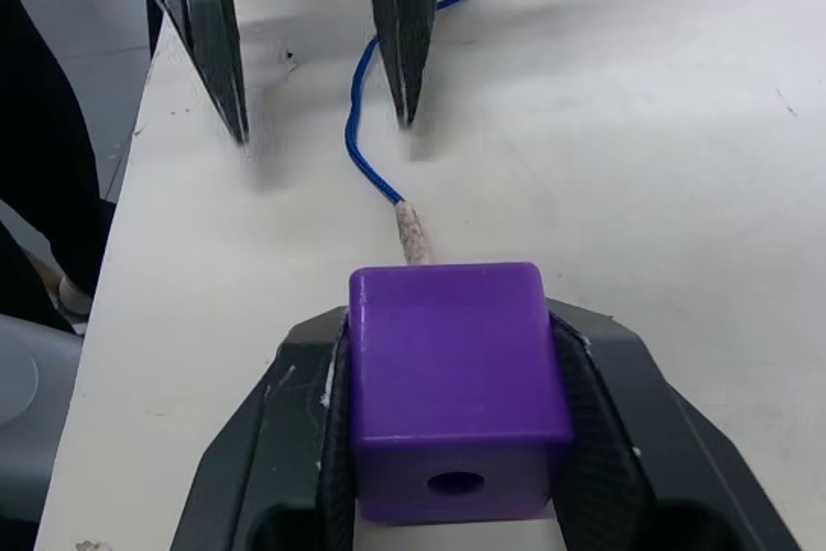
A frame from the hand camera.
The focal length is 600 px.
Give the depth of the purple block seen at [456, 383] relative to the camera. Use m.
The distance between the camera and the purple block seen at [456, 383] comes out to 0.076 m.

How long does the purple block seen at [456, 383] measure from end to end (m)?
The maximum extent of the purple block seen at [456, 383] is roughly 0.038 m.

open gripper how much for the purple block seen at [456, 383] (m)?
The purple block seen at [456, 383] measures 0.026 m across.

